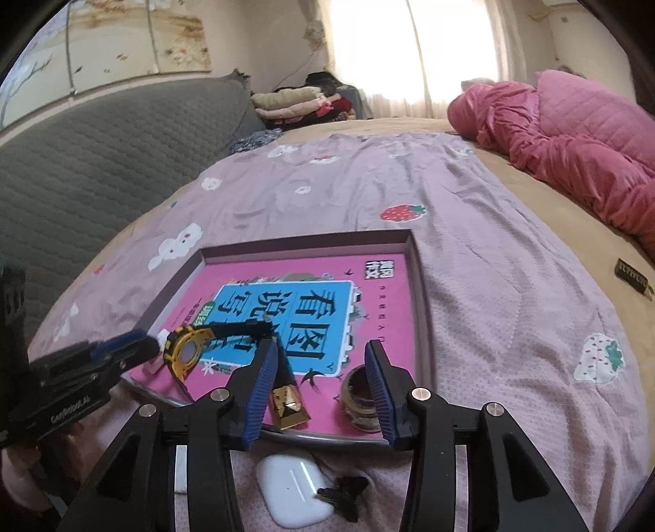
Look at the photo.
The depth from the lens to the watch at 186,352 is 203 mm.
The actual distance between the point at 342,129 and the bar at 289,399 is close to 1405 mm.
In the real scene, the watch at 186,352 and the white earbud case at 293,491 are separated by 152 mm, point to point.
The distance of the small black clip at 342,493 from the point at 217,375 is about 147 mm.
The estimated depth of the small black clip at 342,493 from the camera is 114 mm.
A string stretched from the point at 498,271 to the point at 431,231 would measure 111 mm.
